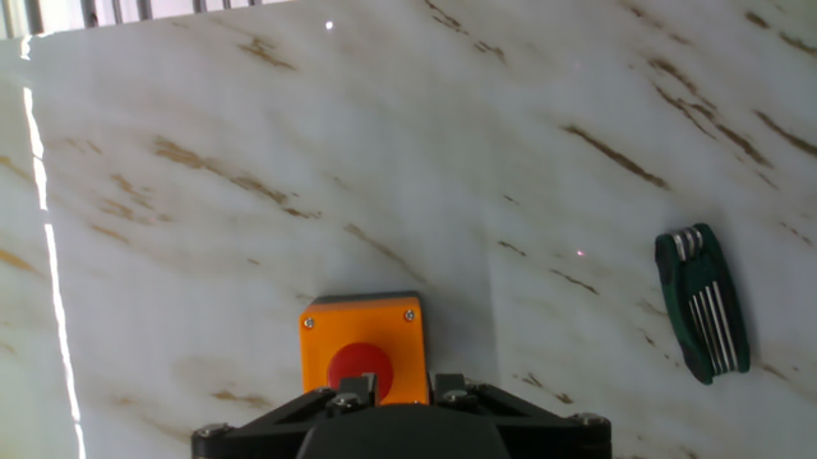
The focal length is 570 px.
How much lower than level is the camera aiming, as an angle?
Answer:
87 degrees
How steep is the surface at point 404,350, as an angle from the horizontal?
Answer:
3 degrees
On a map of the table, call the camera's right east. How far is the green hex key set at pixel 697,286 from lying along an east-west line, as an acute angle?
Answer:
74 degrees
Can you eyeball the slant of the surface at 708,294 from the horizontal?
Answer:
6 degrees
